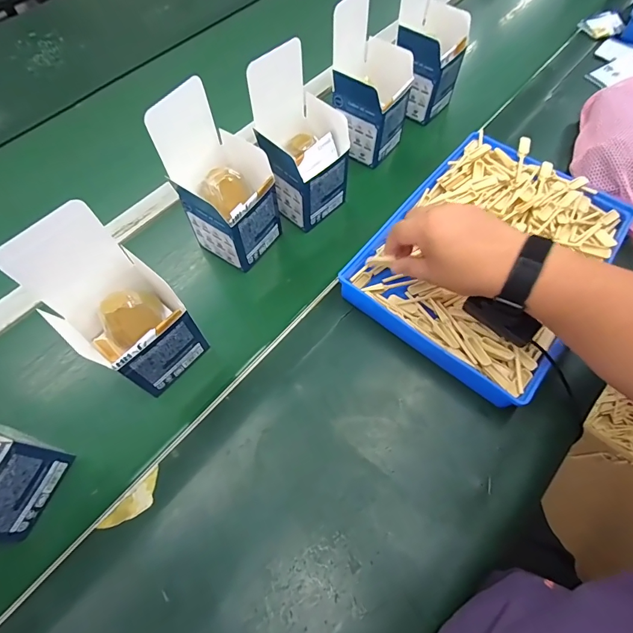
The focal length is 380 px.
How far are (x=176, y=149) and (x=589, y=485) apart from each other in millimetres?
695

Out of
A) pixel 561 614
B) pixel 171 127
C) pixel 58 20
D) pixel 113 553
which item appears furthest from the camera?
pixel 58 20

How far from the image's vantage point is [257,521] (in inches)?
14.29

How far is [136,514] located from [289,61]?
0.494m

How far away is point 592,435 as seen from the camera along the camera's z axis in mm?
556

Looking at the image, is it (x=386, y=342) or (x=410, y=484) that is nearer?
(x=410, y=484)

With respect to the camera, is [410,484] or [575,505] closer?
[410,484]

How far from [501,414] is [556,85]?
1.952 ft

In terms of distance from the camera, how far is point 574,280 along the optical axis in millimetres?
301

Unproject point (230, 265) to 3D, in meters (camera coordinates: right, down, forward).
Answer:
(-0.112, -0.067, 0.488)

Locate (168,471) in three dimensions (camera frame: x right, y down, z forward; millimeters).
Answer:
(-148, 155, 378)

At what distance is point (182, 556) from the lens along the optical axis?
1.141 ft

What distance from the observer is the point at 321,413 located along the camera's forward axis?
0.401 m

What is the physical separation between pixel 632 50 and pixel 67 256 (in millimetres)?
920

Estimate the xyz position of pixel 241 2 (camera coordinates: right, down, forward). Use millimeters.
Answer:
(-155, -652, 783)

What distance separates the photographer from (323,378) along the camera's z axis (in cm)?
41.5

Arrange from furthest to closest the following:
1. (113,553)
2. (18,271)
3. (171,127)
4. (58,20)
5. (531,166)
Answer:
(58,20) > (531,166) > (171,127) > (113,553) > (18,271)

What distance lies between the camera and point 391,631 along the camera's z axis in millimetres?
314

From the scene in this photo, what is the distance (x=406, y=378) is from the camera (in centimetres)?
41.9

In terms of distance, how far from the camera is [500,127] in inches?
23.61

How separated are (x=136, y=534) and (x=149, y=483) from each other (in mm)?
44

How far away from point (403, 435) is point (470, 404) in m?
0.081
